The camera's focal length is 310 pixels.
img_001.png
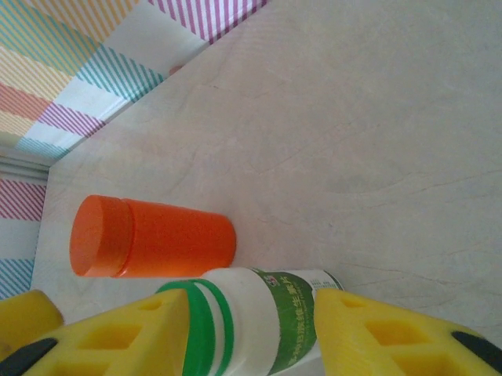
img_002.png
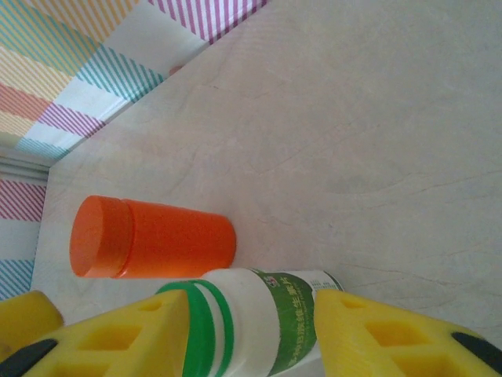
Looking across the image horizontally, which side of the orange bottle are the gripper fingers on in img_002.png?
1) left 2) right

2)

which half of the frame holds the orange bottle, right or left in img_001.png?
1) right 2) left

2)

